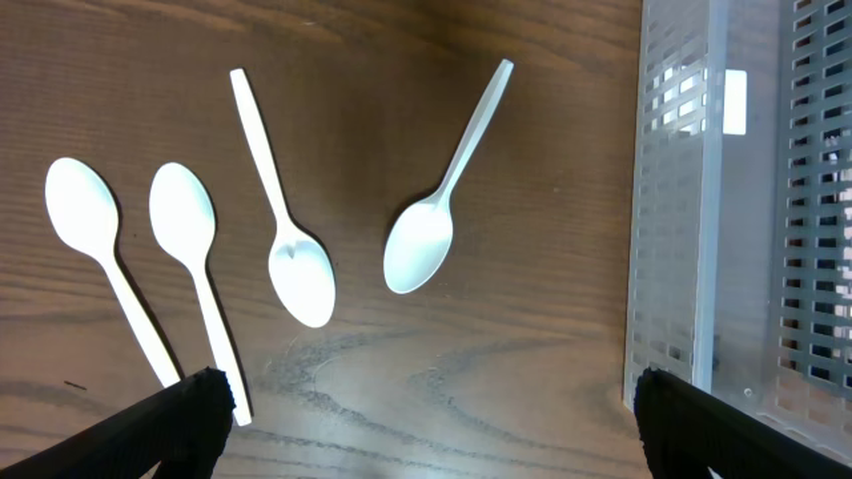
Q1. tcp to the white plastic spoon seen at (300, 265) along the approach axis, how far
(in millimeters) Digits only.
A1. 167

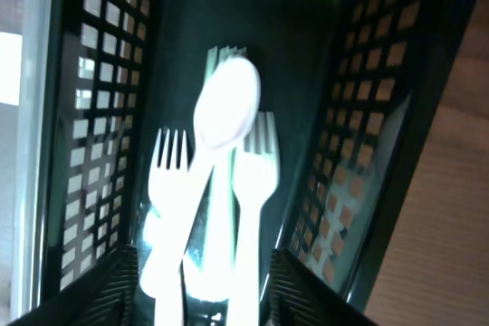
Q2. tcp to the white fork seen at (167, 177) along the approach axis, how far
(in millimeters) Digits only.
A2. 82

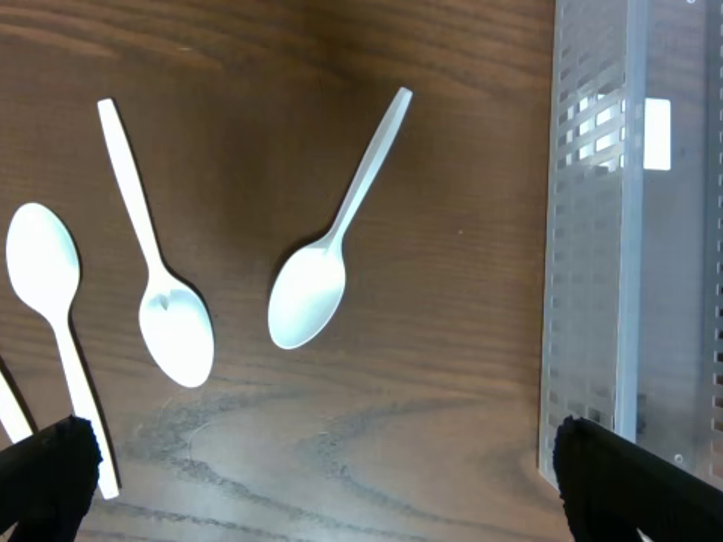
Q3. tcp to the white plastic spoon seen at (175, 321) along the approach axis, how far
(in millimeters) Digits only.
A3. 164

